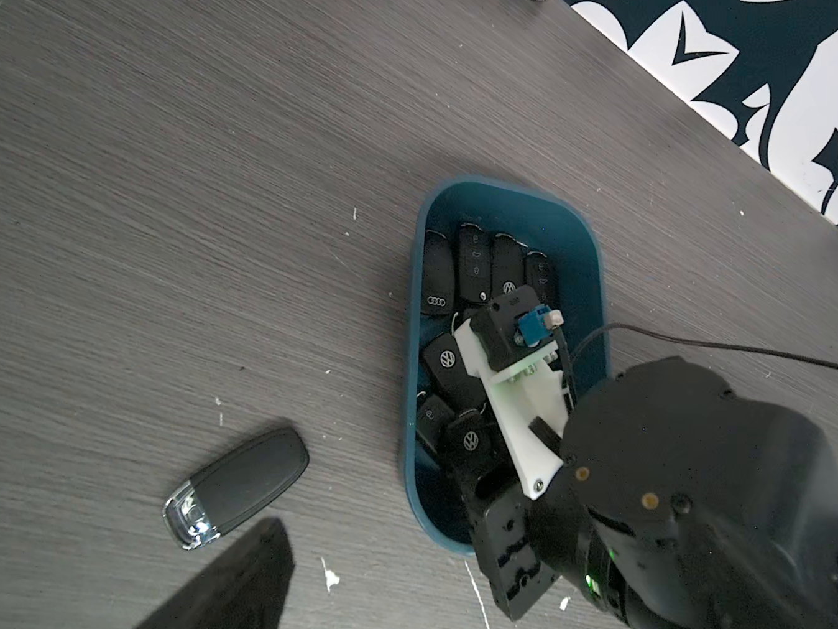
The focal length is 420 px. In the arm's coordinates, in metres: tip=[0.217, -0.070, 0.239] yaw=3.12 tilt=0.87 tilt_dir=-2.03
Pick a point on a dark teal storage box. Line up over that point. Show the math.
Dark teal storage box: at (512, 209)
Where the gripper would land: (333, 478)
Error right in the image ≈ 0.126 m
Error up in the image ≈ 0.204 m
Image right, in the arm's axes = (cos(yaw), sin(yaw)) = (cos(3.12), sin(3.12)) = (-1.000, 0.022)
Image up, in the arm's axes = (-sin(yaw), cos(yaw)) = (-0.022, -1.000)
Move = error right * image right + error up * image up = 0.126 * (-1.000, 0.022) + 0.204 * (-0.022, -1.000) = (-0.130, -0.201) m
Target = tip + move = (0.217, -0.070) + (-0.130, -0.201) = (0.087, -0.271) m
Length of the move = sqrt((-0.130)^2 + (-0.201)^2) = 0.239 m
Lined up before moving (within 0.02 m)? 0.239 >= 0.02, so no
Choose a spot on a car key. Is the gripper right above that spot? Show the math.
Car key: at (247, 479)
Where the gripper would land: (333, 478)
Error right in the image ≈ -0.053 m
Error up in the image ≈ 0.002 m
Image right, in the arm's axes = (cos(yaw), sin(yaw)) = (cos(3.12), sin(3.12)) = (-1.000, 0.022)
Image up, in the arm's axes = (-sin(yaw), cos(yaw)) = (-0.022, -1.000)
Move = error right * image right + error up * image up = -0.053 * (-1.000, 0.022) + 0.002 * (-0.022, -1.000) = (0.053, -0.003) m
Target = tip + move = (0.217, -0.070) + (0.053, -0.003) = (0.270, -0.073) m
Length of the move = sqrt(0.053^2 + (-0.003)^2) = 0.053 m
Lined up (within 0.02 m)? 0.053 >= 0.02, so no
